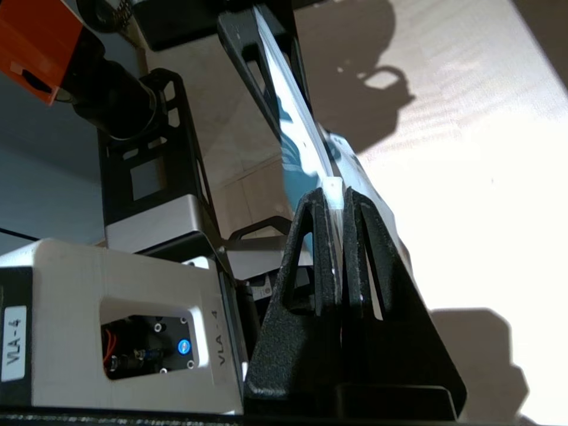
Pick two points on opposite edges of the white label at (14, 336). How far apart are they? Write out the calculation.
Physical size ≈ 4.1 cm
Opposite edges: (13, 380), (16, 306)
Size in pixels = sqrt((16 - 13)^2 + (380 - 306)^2) = 74 px
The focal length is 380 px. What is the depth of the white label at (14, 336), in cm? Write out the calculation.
Depth = focal length * physical size / size in pixels = 380 * 4.1 / 74 = 21.1 cm
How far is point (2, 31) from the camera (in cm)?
34.9
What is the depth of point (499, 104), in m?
0.300
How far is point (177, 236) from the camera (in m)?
0.488
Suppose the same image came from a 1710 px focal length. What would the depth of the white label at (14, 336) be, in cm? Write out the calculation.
Depth = focal length * physical size / size in pixels = 1710 * 4.1 / 74 = 94.7 cm
